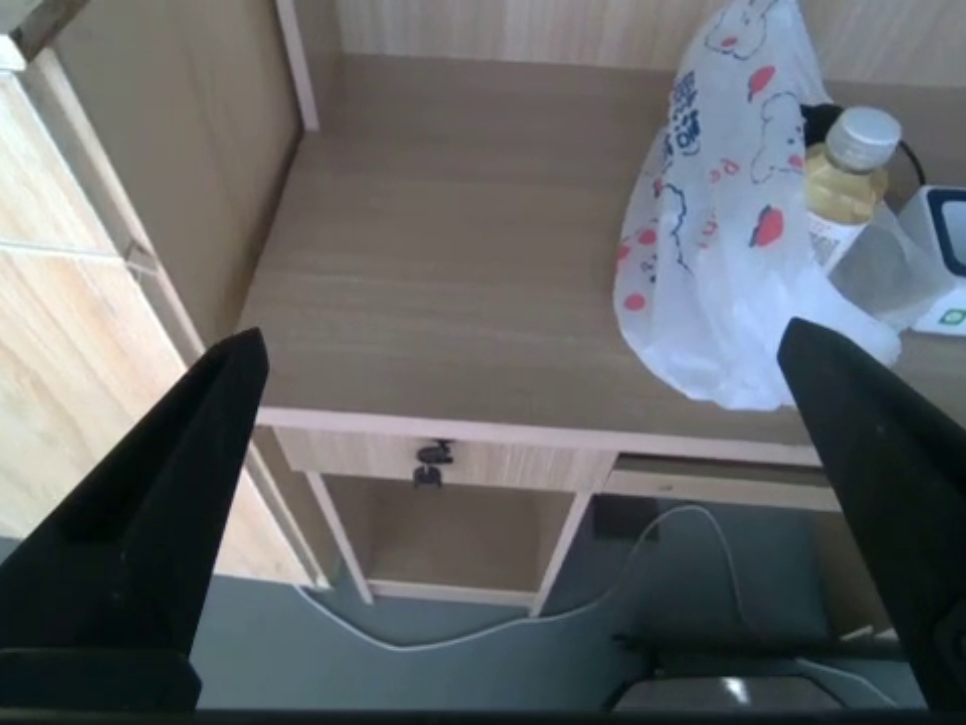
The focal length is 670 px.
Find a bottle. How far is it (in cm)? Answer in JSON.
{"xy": [846, 178], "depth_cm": 43.0}
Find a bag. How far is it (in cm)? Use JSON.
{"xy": [721, 274], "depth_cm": 46.1}
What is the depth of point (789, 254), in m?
0.419
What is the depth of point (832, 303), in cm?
40.6
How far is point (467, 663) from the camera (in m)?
1.066
